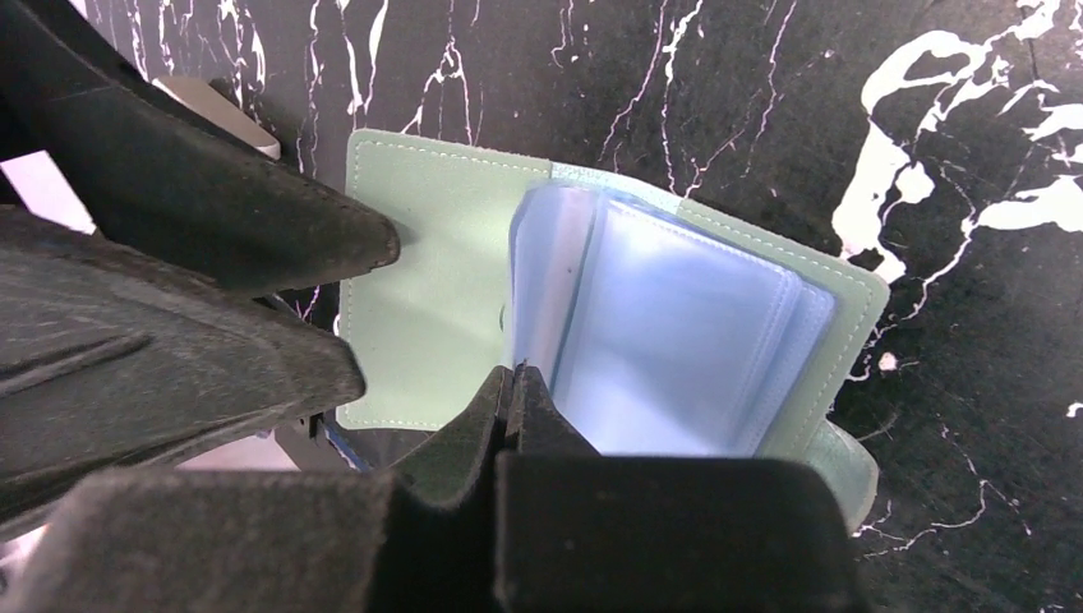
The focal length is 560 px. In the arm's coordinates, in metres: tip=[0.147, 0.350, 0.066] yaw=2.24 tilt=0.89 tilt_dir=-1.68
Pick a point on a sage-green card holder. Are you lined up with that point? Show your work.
Sage-green card holder: pixel (423, 326)
Where the gripper would land if lowered straight down: (606, 335)
Error right in the picture ≈ -0.048 m
Error up in the picture ≈ 0.002 m
Picture right, in the arm's axes = (cos(yaw), sin(yaw)) = (cos(2.24), sin(2.24)) = (-0.620, 0.784)
Picture up, in the arm's axes = (-sin(yaw), cos(yaw)) = (-0.784, -0.620)
Move = error right × picture right + error up × picture up = -0.048 × (-0.620, 0.784) + 0.002 × (-0.784, -0.620) = (0.028, -0.039) m
Target = tip + move = (0.147, 0.350) + (0.028, -0.039) = (0.175, 0.311) m
Distance to move = √(0.028² + (-0.039)²) = 0.048 m
Lined up (within 0.02 m)? 0.048 ≥ 0.02, so no
